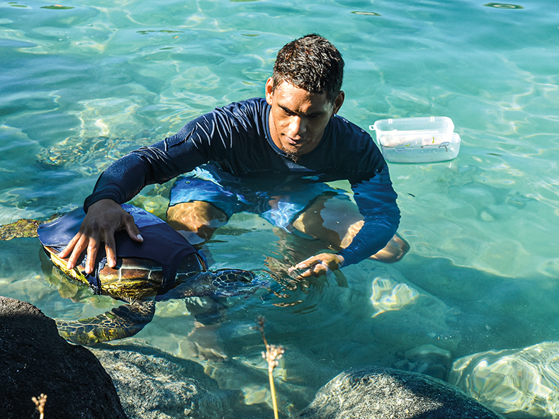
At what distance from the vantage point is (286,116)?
3.34m

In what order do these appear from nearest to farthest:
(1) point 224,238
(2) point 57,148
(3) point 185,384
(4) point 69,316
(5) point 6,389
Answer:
(5) point 6,389 < (3) point 185,384 < (4) point 69,316 < (1) point 224,238 < (2) point 57,148

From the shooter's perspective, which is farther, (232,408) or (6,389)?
(232,408)

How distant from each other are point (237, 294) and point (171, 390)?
91cm

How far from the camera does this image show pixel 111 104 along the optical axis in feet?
19.8

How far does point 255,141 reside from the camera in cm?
384

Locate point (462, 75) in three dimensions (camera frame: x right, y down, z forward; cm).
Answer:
(260, -190, 677)

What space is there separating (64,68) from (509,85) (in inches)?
241

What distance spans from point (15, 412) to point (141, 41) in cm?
685

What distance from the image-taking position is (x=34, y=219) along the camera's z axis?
4.26 metres

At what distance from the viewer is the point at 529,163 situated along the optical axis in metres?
5.27

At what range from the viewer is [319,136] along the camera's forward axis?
3635 mm

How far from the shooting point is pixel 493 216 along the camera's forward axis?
4.70m

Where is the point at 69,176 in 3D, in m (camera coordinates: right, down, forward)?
(-2.08, -0.33, 4.82)

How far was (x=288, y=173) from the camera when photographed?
409 cm

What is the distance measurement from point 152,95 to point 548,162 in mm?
4822

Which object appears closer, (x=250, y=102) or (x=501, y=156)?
(x=250, y=102)

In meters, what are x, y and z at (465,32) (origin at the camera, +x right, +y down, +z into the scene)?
(3.03, -2.87, 7.77)

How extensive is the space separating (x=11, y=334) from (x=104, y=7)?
26.6 feet

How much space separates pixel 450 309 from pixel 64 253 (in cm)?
282

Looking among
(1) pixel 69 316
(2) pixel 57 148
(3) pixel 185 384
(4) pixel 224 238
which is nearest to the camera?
(3) pixel 185 384

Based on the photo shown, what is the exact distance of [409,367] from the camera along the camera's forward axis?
3.27 meters
